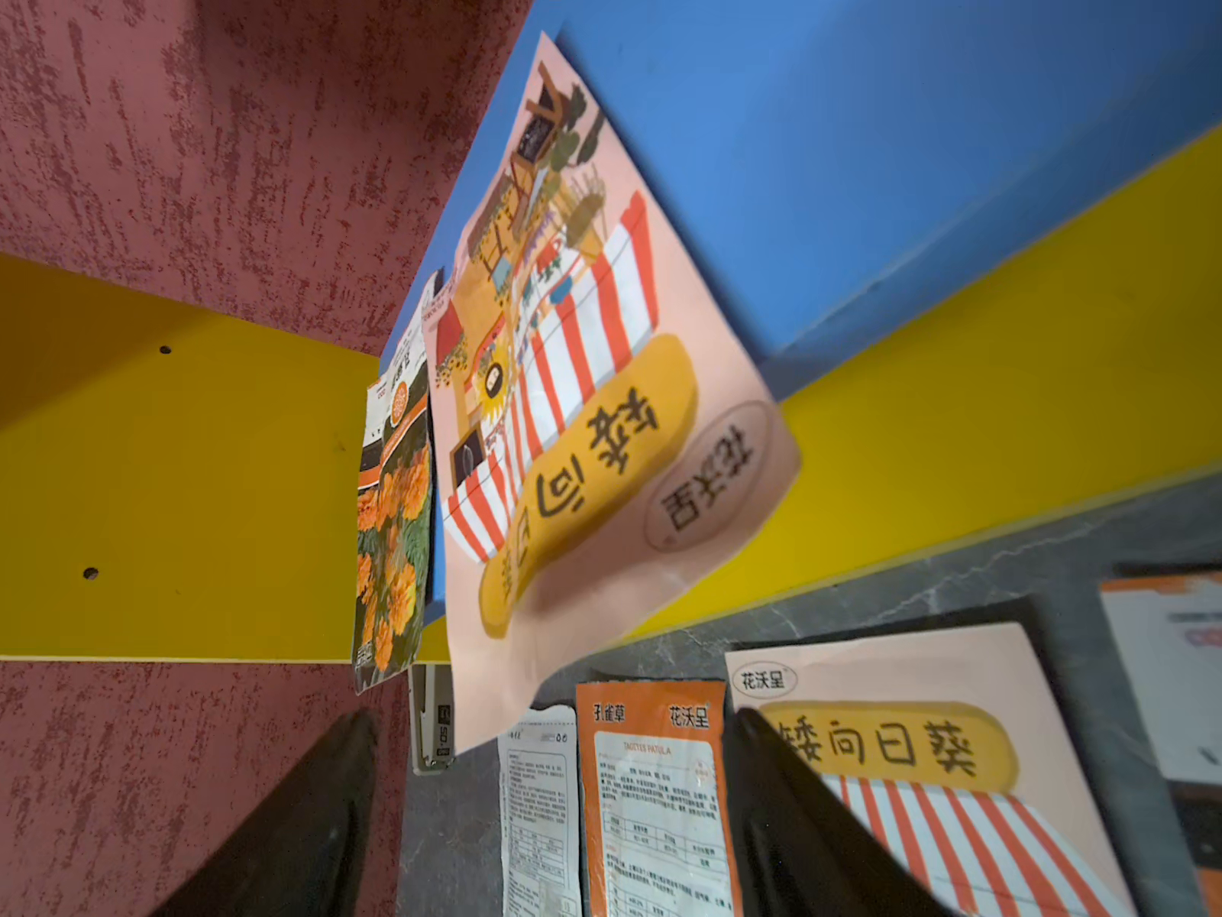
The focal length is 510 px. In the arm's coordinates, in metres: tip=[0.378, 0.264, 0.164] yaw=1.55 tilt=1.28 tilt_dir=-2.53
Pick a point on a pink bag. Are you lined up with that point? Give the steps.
Pink bag: at (577, 414)
Going straight down, the gripper lands at: (970, 728)
Offset right in the image ≈ 0.013 m (measured in the arm's xy plane; from this camera angle, the point appears left of the landing spot)
Offset up in the image ≈ 0.058 m
Image right, in the arm's axes = (cos(yaw), sin(yaw)) = (cos(1.55), sin(1.55)) = (0.021, 1.000)
Image up, in the arm's axes = (-sin(yaw), cos(yaw)) = (-1.000, 0.021)
Move = offset right × image right + offset up × image up = 0.013 × (0.021, 1.000) + 0.058 × (-1.000, 0.021) = (-0.058, 0.014) m
Goal = tip + move = (0.378, 0.264) + (-0.058, 0.014) = (0.320, 0.278) m
Distance to move = √((-0.058)² + 0.014²) = 0.060 m
Lined up (within 0.02 m)? 0.060 ≥ 0.02, so no
